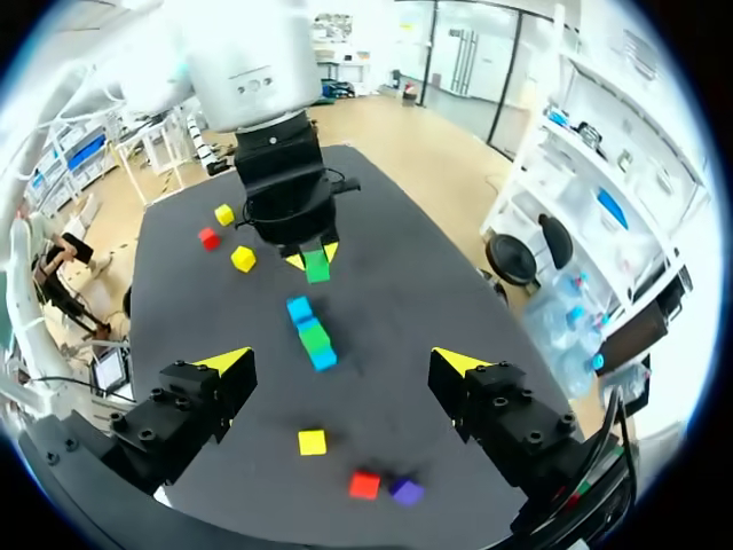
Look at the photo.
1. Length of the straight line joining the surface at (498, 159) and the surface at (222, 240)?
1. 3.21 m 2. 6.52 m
1
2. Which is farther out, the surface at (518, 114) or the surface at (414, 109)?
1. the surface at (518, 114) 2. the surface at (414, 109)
2
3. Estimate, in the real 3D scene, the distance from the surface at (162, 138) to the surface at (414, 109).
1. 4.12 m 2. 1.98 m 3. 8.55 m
1
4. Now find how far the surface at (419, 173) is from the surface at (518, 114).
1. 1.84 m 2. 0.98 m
1
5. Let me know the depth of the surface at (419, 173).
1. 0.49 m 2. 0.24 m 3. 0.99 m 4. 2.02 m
4
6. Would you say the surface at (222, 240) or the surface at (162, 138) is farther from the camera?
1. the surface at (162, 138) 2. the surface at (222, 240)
1
